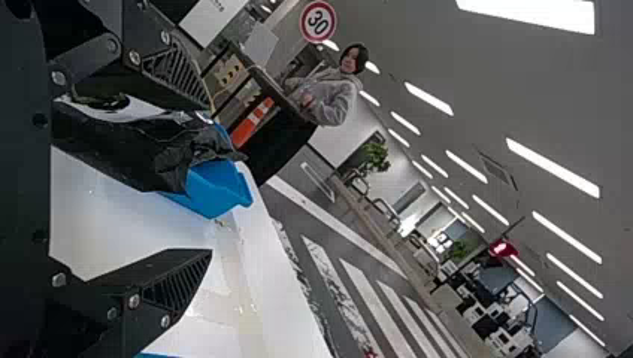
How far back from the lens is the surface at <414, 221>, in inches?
Approx. 288.1 in
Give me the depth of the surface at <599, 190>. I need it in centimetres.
Approx. 354.4 cm
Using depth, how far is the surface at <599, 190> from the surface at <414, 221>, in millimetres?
Approx. 3989 mm
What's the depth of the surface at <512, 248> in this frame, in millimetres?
Approx. 6238 mm
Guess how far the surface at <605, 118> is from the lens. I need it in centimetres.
Approx. 270.9 cm
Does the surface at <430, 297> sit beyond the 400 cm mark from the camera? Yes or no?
Yes
